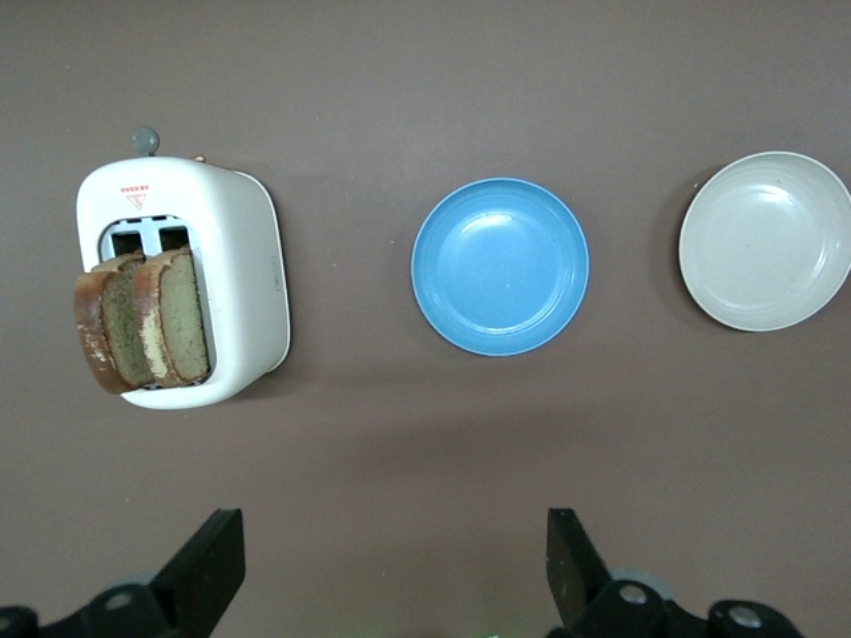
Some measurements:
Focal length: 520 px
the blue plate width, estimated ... 197 mm.
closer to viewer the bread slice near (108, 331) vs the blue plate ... The bread slice.
